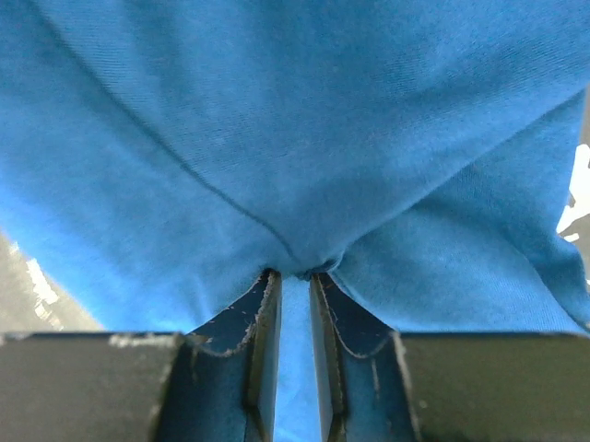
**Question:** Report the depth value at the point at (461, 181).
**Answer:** 12.5 centimeters

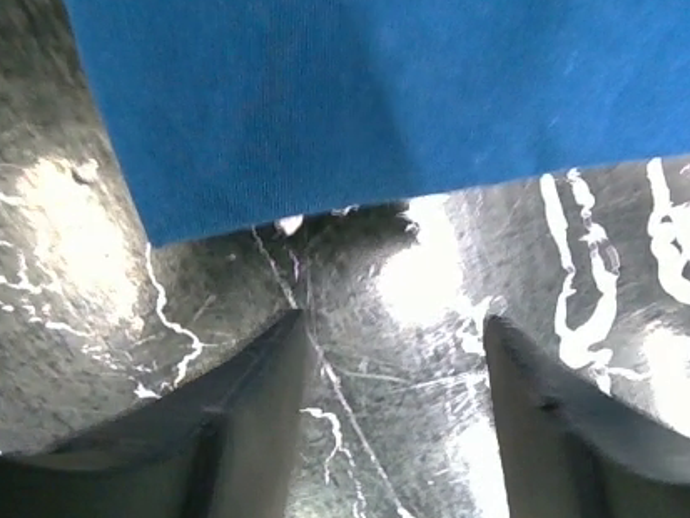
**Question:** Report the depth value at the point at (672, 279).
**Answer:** 19.8 centimeters

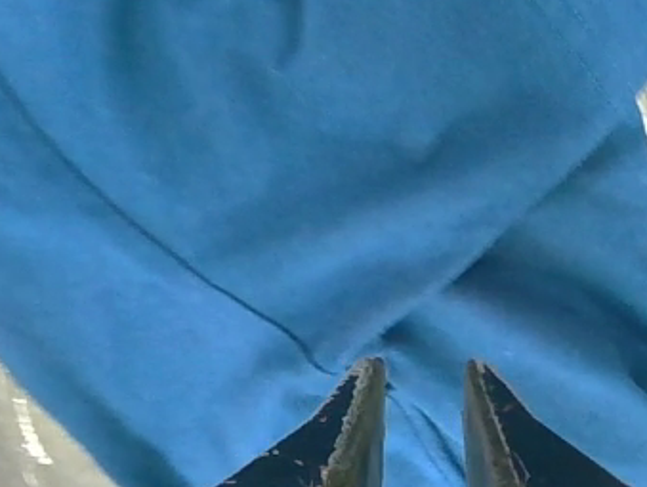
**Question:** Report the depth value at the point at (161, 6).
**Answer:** 19.7 centimeters

